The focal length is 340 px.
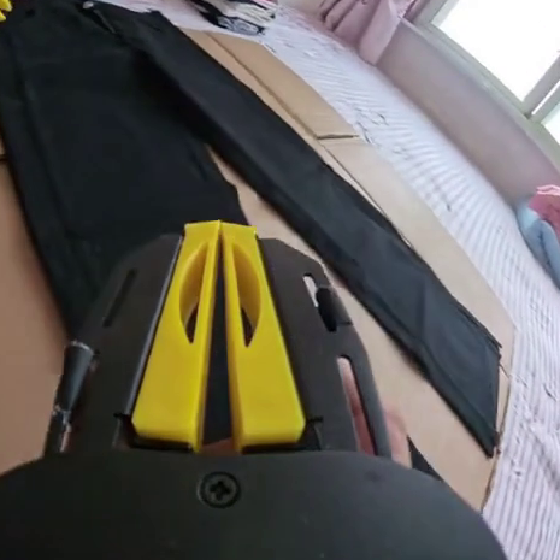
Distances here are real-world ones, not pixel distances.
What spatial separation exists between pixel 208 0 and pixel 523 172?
6.864ft

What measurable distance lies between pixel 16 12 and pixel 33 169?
1.416ft

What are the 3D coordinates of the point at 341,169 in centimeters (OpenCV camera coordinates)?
(13.9, -23.5, 70.4)

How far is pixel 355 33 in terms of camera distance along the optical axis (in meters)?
1.923

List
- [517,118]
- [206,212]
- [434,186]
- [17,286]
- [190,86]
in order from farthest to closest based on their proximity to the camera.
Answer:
[517,118]
[434,186]
[190,86]
[206,212]
[17,286]

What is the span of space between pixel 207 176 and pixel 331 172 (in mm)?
303

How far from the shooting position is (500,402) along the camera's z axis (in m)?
0.562

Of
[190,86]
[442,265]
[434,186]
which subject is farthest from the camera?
[434,186]

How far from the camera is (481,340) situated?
63.1 cm

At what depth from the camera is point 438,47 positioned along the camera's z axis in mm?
1797

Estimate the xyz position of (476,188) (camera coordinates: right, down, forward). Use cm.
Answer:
(100.7, -41.9, 153.3)

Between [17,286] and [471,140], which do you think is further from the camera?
[471,140]

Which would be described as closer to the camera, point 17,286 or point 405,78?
point 17,286

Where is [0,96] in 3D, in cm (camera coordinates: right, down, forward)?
(-34.6, -22.1, 28.2)

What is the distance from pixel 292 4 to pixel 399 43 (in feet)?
2.576

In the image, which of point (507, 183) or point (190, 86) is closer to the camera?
point (190, 86)

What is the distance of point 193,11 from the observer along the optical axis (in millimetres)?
898

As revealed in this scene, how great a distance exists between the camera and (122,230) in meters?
0.308

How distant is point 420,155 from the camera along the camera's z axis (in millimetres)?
1260

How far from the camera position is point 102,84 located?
396 millimetres

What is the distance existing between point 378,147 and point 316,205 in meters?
0.640

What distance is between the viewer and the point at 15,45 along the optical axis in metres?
0.325

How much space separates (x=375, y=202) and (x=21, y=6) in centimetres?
84.1
